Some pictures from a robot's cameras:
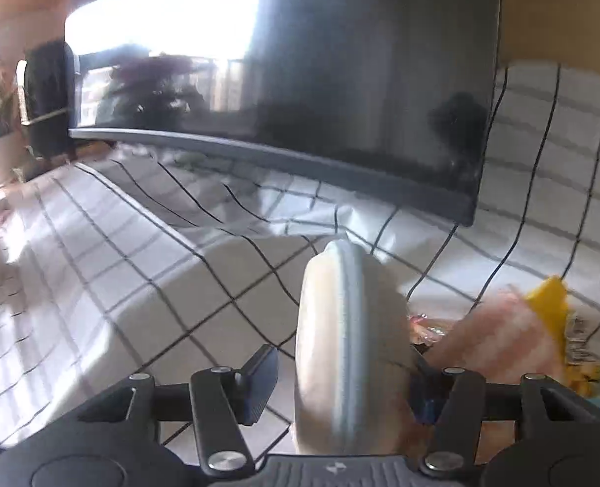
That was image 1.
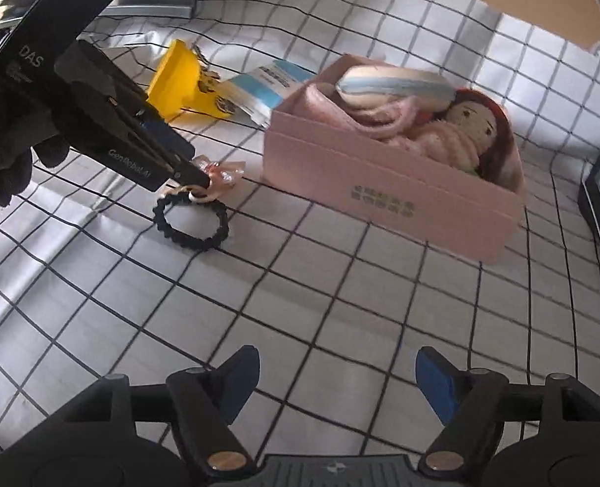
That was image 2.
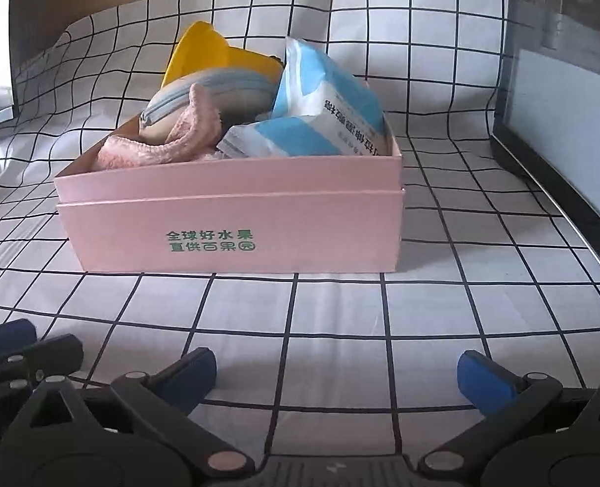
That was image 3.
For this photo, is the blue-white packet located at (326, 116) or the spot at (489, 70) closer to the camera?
blue-white packet located at (326, 116)
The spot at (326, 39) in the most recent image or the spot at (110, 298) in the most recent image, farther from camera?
spot at (326, 39) in the most recent image
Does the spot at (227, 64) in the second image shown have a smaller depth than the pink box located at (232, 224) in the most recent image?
No.
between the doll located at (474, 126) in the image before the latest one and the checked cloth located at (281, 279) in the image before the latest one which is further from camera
doll
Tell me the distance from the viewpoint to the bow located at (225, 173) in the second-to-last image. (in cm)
29.3
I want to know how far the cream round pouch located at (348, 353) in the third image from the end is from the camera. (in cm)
9.2
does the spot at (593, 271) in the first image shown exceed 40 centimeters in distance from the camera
No.
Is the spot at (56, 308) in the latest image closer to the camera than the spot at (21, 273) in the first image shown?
Yes.
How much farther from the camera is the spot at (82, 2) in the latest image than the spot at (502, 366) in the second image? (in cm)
15.9
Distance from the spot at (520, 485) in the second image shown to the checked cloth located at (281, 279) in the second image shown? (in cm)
20.7
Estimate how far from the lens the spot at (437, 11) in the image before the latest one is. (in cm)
37.2
